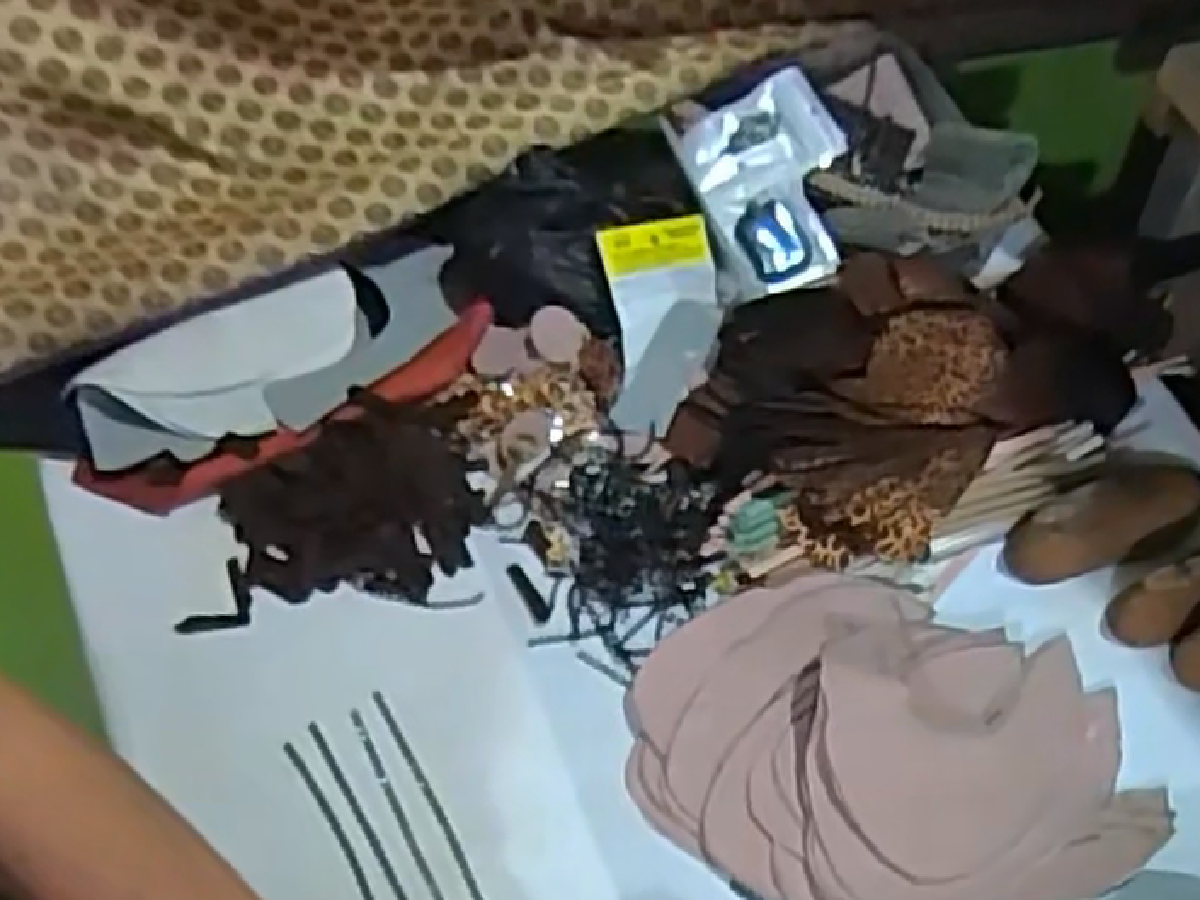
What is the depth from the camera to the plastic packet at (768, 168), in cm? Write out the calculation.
Edge pixels: (745, 88), (816, 285)
True size parallel to the image plane ~ 14.0 cm
Size in the image = sqrt((816 - 745)**2 + (285 - 88)**2) = 209 px
Focal length ~ 1260 px
Depth = focal length * true size / size in the image = 1260 * 14.0 / 209 = 84.4 cm
